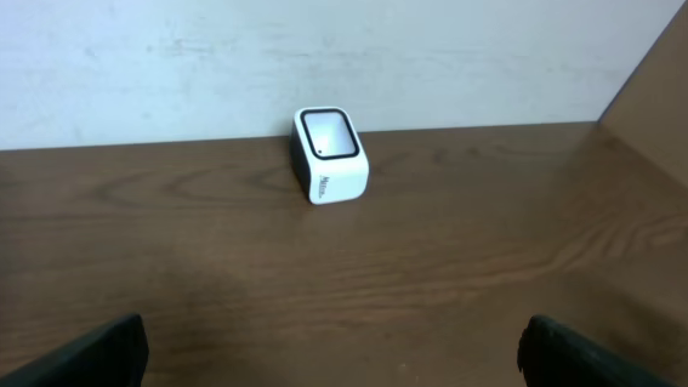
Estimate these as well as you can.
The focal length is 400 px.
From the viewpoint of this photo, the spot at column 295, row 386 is 366 mm away.
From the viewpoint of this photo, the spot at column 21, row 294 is 368 mm away.
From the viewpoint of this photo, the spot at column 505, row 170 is 727 mm away.
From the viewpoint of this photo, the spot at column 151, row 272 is 418 mm away.
